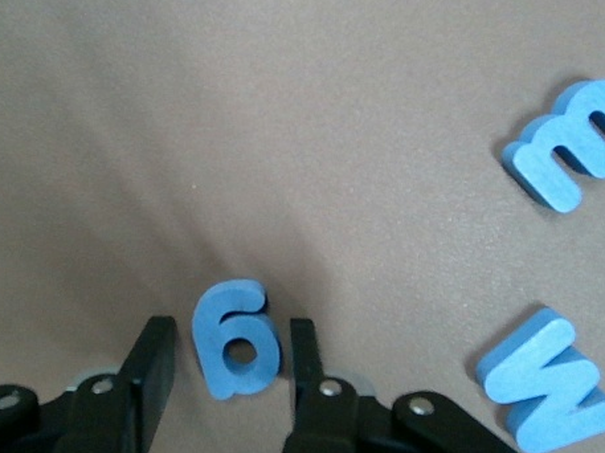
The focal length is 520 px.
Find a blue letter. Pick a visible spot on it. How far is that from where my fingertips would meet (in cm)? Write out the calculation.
Where the fingertips would meet: pixel (230, 361), depth ≈ 16.4 cm
Blue letter: pixel (227, 317), depth ≈ 15.0 cm
Ahead = object depth - fingertip depth = 15.0 - 16.4 = -1.4 cm
Right of the fingertips ≈ 0.0 cm
Down from the fingertips ≈ -1.8 cm
Distance = sqrt(ahead^2 + right^2 + down^2) = sqrt((-1.4)^2 + 0.0^2 + (-1.8)^2) = 2.3 cm
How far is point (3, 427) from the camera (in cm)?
10.1
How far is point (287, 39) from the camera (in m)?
0.148
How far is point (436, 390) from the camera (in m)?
0.157
